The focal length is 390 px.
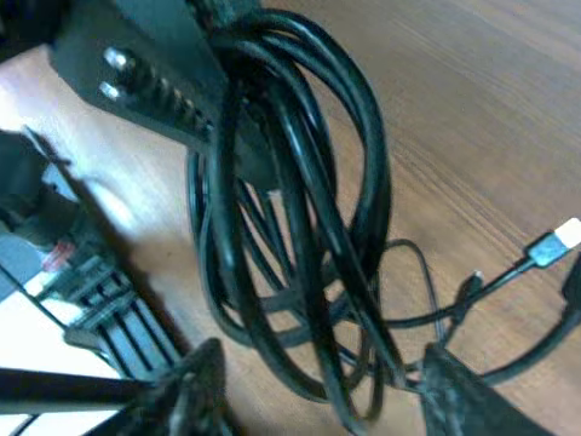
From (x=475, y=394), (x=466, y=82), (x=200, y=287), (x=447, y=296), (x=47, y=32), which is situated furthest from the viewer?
(x=466, y=82)

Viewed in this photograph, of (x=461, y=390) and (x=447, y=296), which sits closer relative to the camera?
(x=461, y=390)

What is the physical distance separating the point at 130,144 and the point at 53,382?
37.6 cm

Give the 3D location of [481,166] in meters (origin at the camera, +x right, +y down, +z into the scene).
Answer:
(0.230, -0.062, 0.453)

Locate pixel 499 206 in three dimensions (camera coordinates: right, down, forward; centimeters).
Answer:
(23.9, -1.3, 42.8)

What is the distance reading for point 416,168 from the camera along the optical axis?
46.9cm

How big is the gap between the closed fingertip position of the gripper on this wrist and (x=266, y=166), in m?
0.067

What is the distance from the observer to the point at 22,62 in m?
0.701

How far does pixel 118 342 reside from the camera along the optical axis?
1.408ft

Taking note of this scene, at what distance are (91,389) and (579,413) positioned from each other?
1.339ft

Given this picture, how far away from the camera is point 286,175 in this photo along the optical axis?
0.111 metres

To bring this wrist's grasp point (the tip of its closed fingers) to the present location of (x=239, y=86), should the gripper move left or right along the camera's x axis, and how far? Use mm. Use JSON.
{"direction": "left", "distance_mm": 23}

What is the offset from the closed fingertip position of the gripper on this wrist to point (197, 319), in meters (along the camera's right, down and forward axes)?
(-0.109, 0.077, 0.348)

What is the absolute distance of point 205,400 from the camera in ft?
0.296

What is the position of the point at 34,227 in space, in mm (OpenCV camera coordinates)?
(-270, 10, 440)

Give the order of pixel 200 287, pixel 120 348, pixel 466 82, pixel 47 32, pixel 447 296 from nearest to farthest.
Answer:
pixel 47 32
pixel 447 296
pixel 120 348
pixel 200 287
pixel 466 82

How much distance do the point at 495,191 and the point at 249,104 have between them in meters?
0.402

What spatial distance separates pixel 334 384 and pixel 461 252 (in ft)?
1.133

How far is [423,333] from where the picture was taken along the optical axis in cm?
38.7

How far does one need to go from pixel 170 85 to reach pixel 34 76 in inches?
27.26

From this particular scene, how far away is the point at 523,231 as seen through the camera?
41.0 centimetres

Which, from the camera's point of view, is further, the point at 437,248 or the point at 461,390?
the point at 437,248

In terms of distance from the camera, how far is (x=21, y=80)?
2.230 ft

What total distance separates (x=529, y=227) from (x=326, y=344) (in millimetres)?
394

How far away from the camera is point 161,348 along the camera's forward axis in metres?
0.421

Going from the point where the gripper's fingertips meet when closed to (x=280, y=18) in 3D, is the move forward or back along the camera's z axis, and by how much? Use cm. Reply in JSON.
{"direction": "forward", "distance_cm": 2.0}
